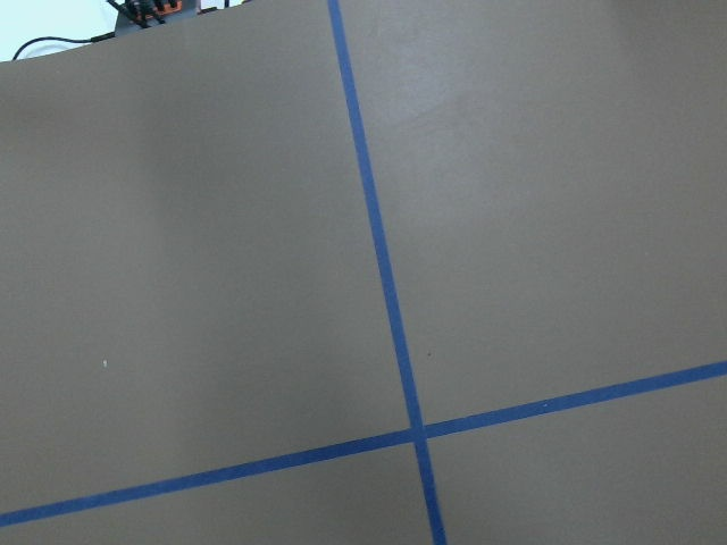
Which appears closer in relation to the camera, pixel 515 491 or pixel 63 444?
pixel 515 491

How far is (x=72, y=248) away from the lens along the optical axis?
45.5 centimetres

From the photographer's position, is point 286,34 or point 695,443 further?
point 286,34

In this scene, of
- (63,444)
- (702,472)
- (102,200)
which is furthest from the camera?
(102,200)

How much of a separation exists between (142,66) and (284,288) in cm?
24.8

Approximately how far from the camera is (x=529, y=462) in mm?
401

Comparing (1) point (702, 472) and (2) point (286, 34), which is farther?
(2) point (286, 34)

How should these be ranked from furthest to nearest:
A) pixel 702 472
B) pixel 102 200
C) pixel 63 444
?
pixel 102 200
pixel 63 444
pixel 702 472

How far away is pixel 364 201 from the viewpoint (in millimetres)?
444

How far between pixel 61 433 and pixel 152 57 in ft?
1.107

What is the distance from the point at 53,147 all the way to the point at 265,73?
20.2cm

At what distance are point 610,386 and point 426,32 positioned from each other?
0.336m

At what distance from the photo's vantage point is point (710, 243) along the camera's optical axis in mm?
419

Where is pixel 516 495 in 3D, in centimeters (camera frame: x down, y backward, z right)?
(17.1, -39.8, 11.6)

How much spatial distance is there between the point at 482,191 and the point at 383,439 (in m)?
0.218

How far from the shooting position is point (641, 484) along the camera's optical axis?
0.393m

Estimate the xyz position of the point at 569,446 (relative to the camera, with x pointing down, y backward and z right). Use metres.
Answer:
(0.135, -0.401, 0.158)

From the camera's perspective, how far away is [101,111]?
475 mm

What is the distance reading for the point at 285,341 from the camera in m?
0.429

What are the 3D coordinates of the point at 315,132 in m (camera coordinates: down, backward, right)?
(-0.121, -0.457, -0.042)

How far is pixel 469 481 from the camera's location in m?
0.402

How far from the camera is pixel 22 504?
1.381ft

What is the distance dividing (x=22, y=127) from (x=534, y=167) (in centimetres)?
45.9
